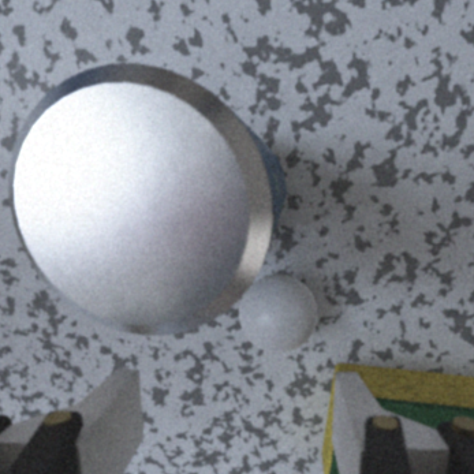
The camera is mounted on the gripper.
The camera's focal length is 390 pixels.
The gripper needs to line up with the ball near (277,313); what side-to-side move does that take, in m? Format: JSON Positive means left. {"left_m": -0.011}
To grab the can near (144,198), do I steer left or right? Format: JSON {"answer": "left"}
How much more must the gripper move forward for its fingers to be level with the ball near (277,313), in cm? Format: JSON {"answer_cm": 7.8}
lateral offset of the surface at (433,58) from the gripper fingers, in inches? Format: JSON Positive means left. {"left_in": -3.3}
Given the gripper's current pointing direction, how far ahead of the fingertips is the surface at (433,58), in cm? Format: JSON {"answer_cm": 10.7}
